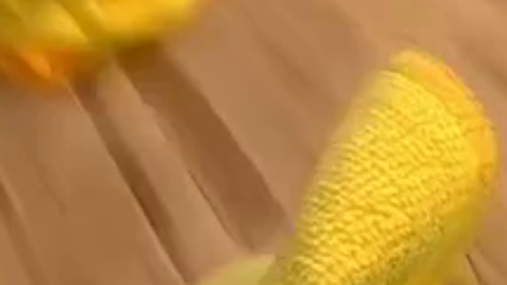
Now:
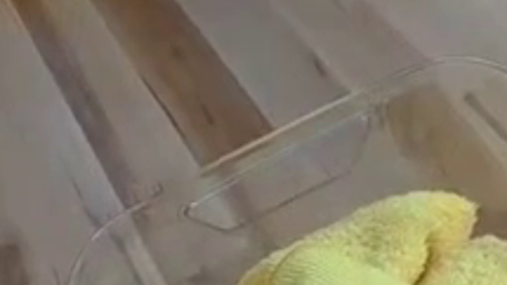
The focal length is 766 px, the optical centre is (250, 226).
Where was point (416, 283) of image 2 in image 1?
out of view
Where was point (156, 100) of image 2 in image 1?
[199, 189]
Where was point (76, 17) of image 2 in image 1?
[133, 117]
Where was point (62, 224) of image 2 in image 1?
out of view
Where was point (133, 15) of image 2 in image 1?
[177, 116]
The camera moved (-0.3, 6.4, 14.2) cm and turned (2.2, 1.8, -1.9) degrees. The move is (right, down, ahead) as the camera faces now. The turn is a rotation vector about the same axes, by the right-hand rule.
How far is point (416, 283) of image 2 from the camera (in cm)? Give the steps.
In image 1: out of view, so can't triangulate
Depth by eye ≈ 24.5 cm
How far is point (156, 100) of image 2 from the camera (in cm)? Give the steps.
In image 1: (199, 189)
Lens distortion: small
Without the rotation = (199, 189) rotated by (-2.2, -1.8, 1.9) degrees = (176, 216)
Disparity in y = 216 - 100 = 116 px
Pixels from centre = 216 - 226 = -10 px
Depth = (focal length * move down - pixels from centre * move ahead) / disparity = (766 * 6.4 - (-10) * 14.2) / 116 = (4902.4 - (-142)) / 116 = 5044.4 / 116 = 43.5 cm
